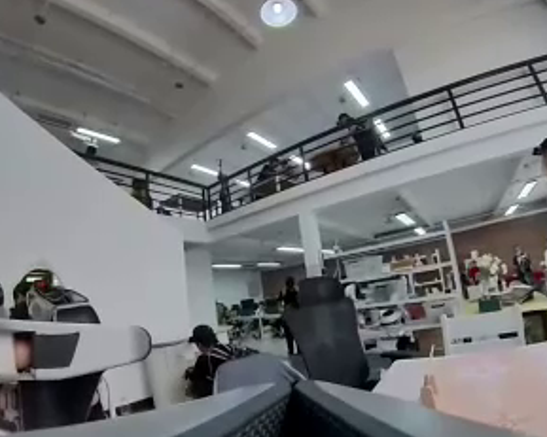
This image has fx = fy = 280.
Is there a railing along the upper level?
Yes, there is.
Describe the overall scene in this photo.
This is a large indoor workspace with white walls and an upper level edged by a dark railing. Below are desks, office chairs and shelves filled with assorted items. A few people can be seen on both levels.
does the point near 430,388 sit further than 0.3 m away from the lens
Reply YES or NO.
YES.
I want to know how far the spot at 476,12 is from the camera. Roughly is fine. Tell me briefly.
I'd estimate 3.6 m.
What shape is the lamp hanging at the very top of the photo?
Round
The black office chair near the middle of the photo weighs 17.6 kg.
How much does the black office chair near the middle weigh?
The black office chair weighs 17.6 kg.
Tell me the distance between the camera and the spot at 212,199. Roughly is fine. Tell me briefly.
6.4 m or so.
